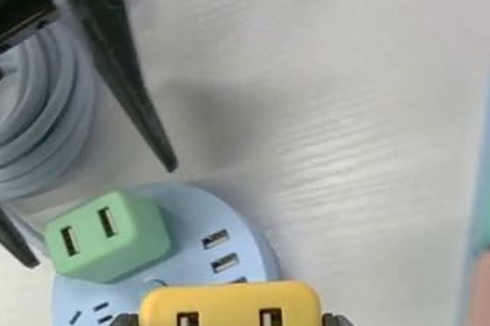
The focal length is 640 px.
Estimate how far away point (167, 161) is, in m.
0.281
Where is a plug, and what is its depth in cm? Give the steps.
Location: (108, 238)
Opposite edges: (53, 262), (161, 214)
Size in pixels = √((161 − 53)² + (262 − 214)²) = 118 px
Physical size ≈ 4.9 cm
Distance = focal length × physical size / size in pixels = 640 × 4.9 / 118 = 26.6 cm
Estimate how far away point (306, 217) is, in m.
0.307
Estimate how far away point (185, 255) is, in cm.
29.0
